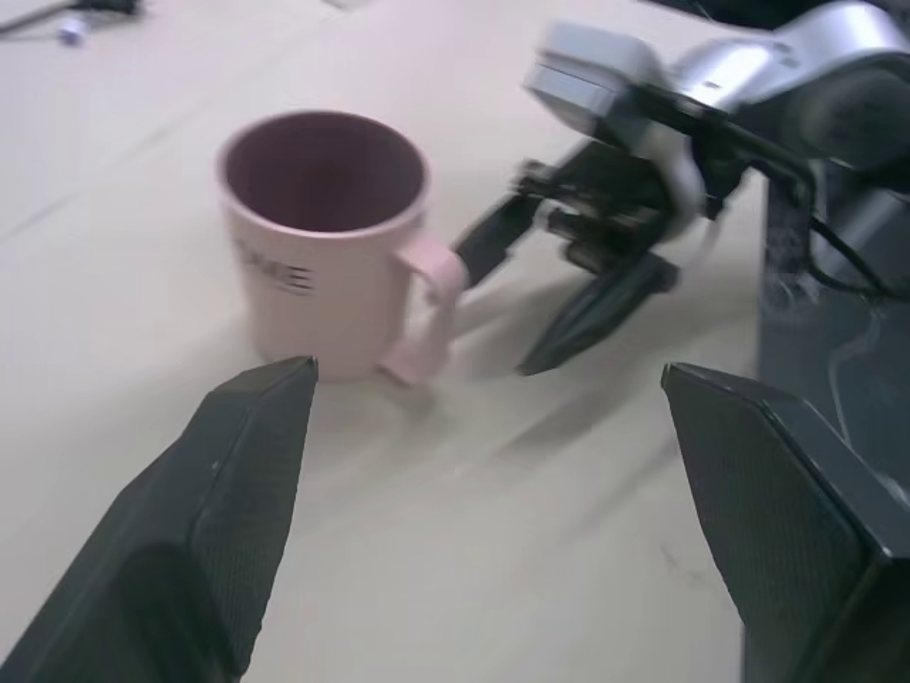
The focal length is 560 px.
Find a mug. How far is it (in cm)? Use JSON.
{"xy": [339, 245], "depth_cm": 20.0}
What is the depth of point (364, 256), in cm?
20.9
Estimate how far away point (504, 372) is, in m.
0.27
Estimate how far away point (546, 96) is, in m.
0.21
